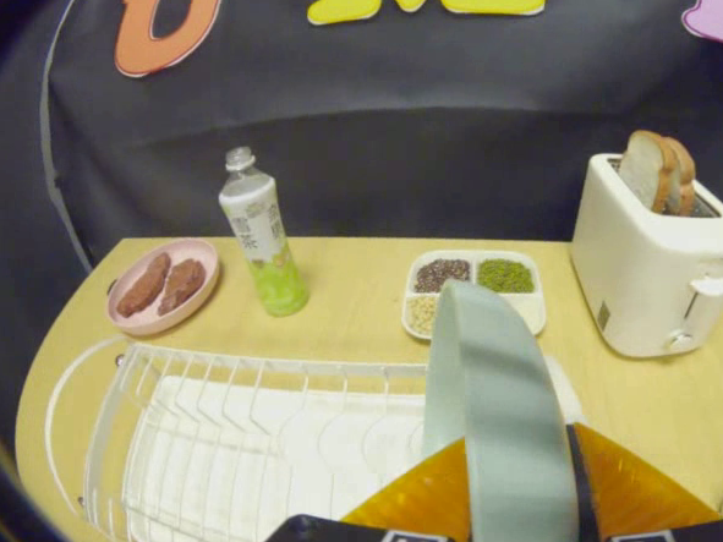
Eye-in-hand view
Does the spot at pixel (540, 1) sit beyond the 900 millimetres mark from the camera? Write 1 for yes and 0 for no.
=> 0
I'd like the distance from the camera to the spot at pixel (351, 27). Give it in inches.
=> Its depth is about 19.1 inches.
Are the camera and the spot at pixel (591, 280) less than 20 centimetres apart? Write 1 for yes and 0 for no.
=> 0
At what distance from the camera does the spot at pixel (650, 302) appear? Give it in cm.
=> It's roughly 28.5 centimetres from the lens.
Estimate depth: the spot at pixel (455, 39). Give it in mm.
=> I'd say 465 millimetres.
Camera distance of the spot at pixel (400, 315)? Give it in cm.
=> Around 47.0 centimetres.
